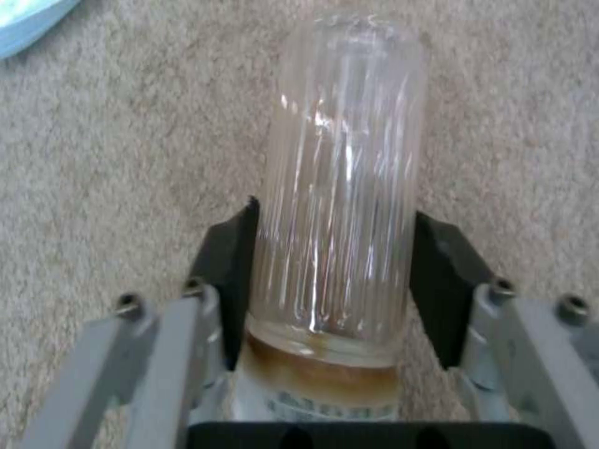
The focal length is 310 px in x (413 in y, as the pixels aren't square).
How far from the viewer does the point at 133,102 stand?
0.16 metres

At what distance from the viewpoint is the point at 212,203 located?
0.14 m

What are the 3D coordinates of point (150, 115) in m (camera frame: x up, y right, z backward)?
(0.042, -0.076, -0.153)

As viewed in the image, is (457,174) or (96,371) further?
(457,174)

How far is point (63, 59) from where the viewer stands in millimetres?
170

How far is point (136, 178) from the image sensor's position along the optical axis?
0.15m

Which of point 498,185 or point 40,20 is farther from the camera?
point 40,20

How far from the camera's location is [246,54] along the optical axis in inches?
5.70

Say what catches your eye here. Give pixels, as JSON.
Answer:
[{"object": "small clear green-capped bottle", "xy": [343, 188]}]

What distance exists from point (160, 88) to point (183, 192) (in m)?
0.04

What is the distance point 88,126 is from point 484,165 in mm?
190

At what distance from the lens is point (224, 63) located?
147 millimetres

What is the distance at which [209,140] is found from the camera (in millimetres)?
143

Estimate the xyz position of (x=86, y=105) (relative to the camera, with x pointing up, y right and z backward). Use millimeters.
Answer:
(48, -115, -162)

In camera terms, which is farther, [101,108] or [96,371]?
[101,108]

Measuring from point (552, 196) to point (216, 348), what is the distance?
0.13 m

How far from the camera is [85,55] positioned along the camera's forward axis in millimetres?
167

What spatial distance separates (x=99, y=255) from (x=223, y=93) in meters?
0.09
